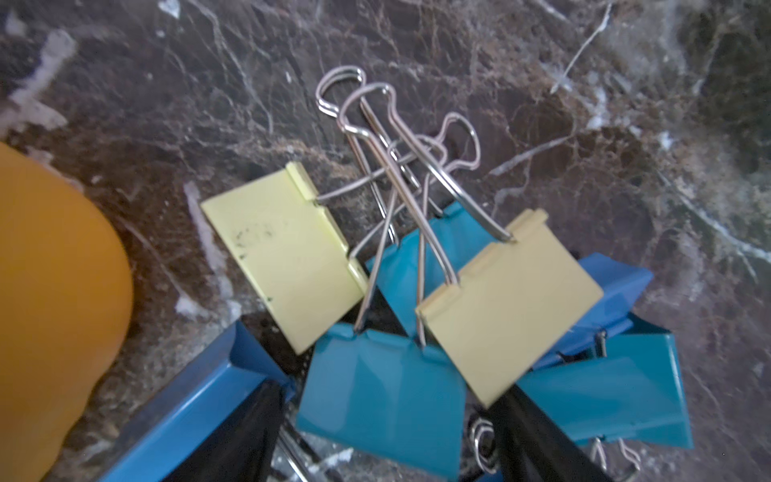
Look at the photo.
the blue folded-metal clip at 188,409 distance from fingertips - 6cm.
